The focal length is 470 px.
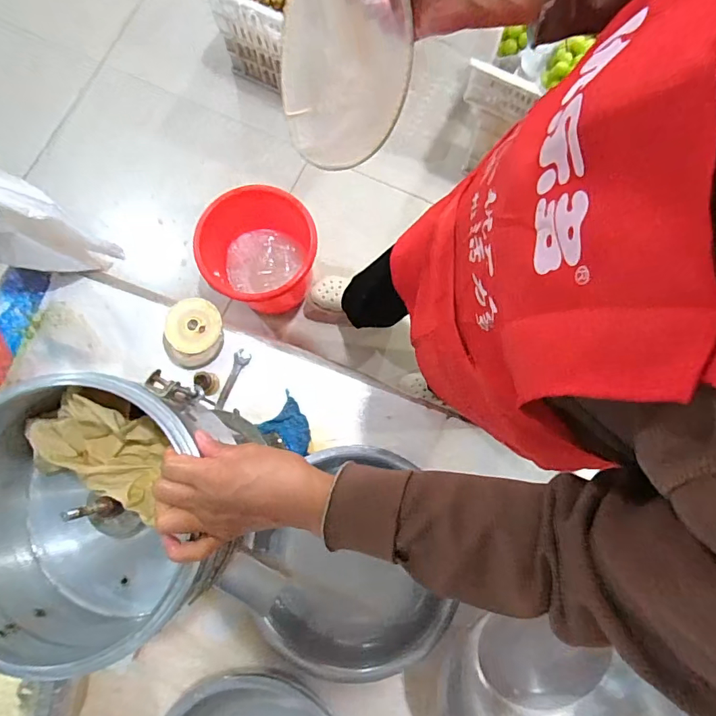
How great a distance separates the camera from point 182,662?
752 millimetres

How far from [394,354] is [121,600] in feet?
3.252

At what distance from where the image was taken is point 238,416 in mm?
789

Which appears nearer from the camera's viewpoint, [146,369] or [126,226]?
[146,369]

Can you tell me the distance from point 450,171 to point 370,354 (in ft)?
2.252

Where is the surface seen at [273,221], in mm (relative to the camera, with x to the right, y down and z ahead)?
(-231, -373, 1272)

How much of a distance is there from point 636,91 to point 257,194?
43.41 inches

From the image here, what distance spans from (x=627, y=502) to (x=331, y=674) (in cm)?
55.6

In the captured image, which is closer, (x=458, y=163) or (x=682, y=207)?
(x=682, y=207)

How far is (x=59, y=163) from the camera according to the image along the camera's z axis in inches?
52.64

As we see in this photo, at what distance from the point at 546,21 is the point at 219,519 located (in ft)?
1.492

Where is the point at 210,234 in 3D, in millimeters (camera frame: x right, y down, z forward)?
(-367, -307, 1161)

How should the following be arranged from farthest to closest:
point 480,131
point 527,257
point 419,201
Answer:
point 419,201
point 480,131
point 527,257

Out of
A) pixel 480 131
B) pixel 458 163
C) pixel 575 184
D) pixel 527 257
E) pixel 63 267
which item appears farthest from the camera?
pixel 458 163

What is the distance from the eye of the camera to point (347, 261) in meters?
1.396

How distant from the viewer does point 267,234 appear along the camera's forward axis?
1.328 metres

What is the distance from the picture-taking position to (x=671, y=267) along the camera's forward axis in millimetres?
192

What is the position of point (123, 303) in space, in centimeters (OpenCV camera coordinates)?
(-43.4, -10.1, 86.5)

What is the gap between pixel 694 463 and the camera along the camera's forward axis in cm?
18.7

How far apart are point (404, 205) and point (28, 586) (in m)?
1.239

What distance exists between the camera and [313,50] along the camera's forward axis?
1.606 feet

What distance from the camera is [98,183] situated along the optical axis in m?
1.346

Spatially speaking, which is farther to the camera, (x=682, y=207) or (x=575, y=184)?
(x=575, y=184)
